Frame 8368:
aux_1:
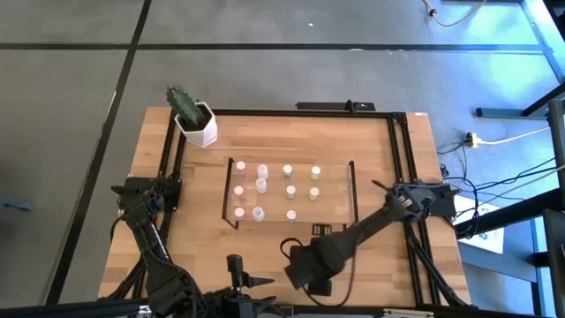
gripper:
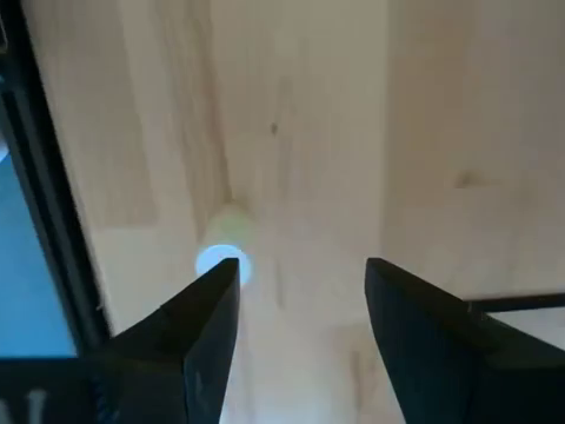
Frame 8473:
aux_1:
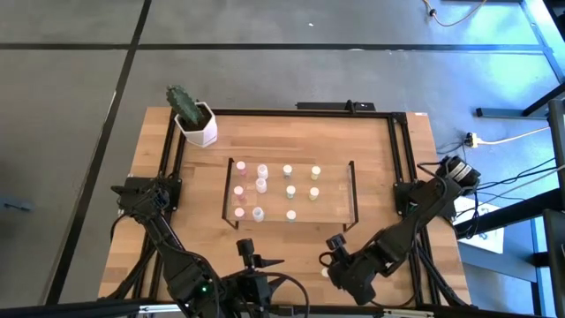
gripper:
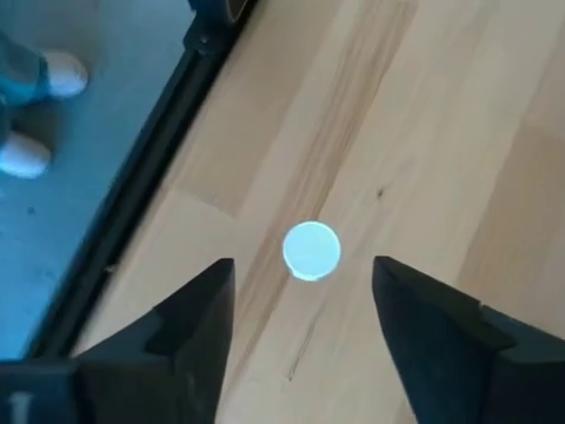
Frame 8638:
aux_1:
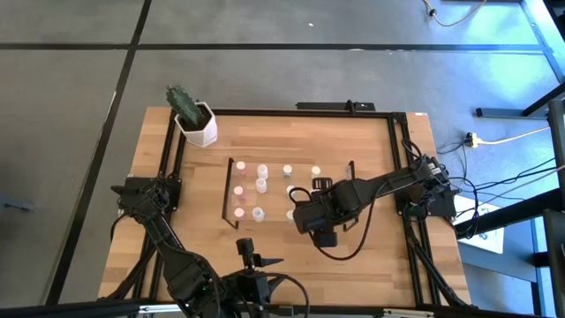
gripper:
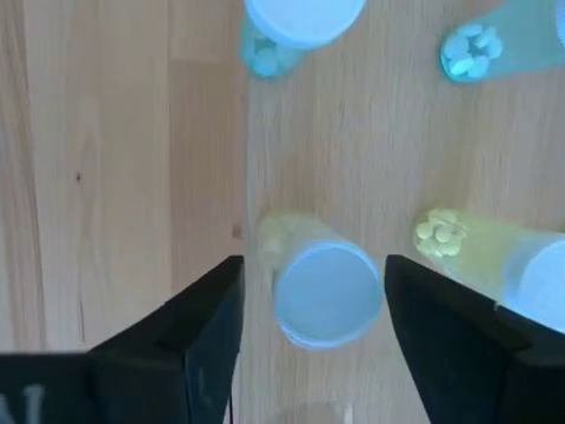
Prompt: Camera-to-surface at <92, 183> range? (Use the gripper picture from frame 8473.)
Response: 98.5 cm.

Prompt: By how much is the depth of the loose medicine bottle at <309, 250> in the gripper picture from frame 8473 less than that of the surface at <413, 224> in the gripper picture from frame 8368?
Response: 6.6 cm.

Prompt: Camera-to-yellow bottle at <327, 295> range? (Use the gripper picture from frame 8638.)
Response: 9.2 cm.

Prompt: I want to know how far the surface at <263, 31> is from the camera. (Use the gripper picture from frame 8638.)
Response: 8.6 cm.

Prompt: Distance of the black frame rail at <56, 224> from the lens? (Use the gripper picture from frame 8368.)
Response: 23.0 cm.

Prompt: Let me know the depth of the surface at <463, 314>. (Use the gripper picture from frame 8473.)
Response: 7.1 cm.

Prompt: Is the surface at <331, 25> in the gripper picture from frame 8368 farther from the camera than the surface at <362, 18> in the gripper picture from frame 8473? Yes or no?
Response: No.

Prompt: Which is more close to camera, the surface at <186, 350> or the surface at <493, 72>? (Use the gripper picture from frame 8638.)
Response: The surface at <186, 350>.

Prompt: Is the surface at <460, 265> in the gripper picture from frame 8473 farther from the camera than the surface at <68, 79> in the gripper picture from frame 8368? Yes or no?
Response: Yes.

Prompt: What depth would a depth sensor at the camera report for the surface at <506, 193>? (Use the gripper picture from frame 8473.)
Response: 24.2 cm.

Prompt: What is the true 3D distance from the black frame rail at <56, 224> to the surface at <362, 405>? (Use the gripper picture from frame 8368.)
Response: 25.5 cm.

